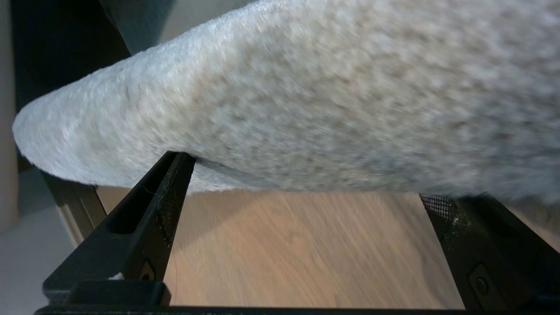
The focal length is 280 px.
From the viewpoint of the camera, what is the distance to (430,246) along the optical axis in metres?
0.192

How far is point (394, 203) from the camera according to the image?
0.209 metres

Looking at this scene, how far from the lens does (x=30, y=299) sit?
0.516 metres
